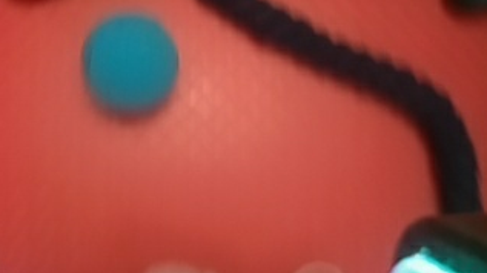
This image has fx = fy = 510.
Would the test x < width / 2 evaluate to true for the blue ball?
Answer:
Yes.
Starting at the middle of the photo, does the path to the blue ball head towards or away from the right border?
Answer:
Away from.
